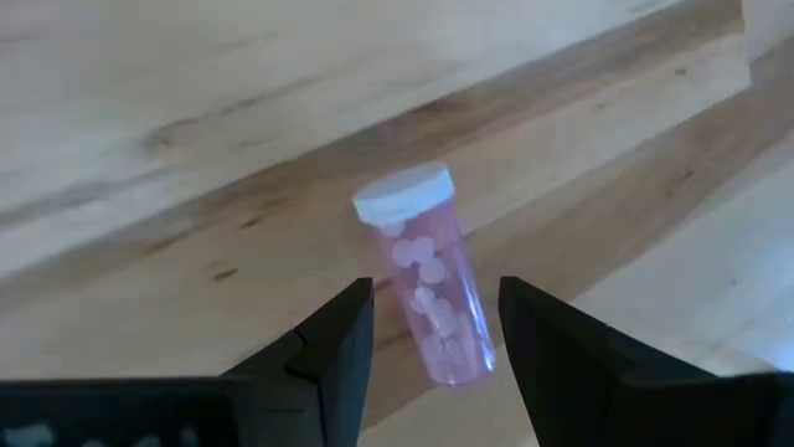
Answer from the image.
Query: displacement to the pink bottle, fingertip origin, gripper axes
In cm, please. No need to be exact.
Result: 1 centimeter left; 2 centimeters up; 1 centimeter forward
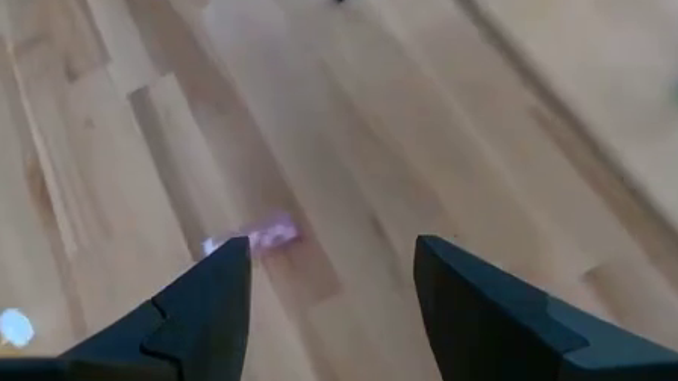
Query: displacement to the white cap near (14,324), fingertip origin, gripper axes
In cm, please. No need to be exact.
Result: 21 centimeters left; 17 centimeters down; 20 centimeters forward
